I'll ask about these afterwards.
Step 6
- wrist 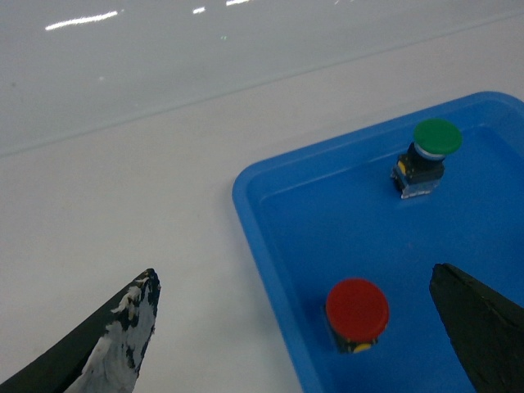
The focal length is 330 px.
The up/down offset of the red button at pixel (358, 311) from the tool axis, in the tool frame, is 8.9 centimeters down.
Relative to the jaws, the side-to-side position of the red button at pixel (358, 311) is 4.6 centimeters to the right.
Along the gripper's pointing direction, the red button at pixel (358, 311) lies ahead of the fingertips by 6.8 centimeters.
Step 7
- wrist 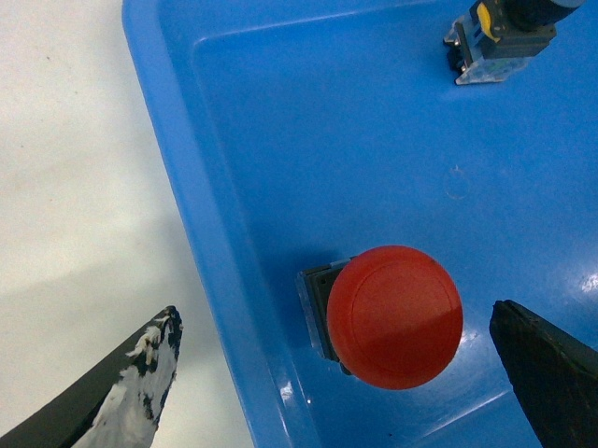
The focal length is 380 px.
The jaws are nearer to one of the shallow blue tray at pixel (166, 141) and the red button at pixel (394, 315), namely the red button.
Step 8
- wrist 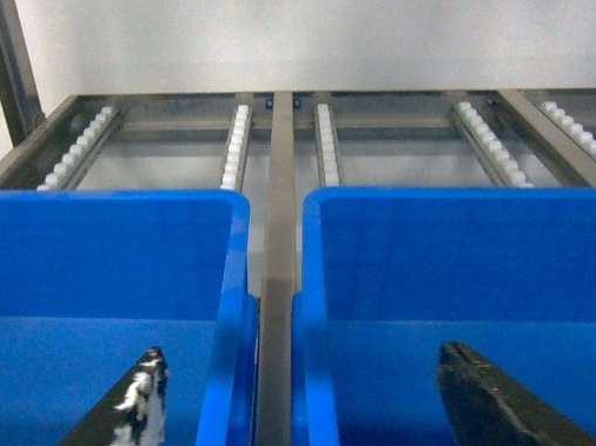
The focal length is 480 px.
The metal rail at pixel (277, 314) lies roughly 38.9 centimeters from the fingertips.
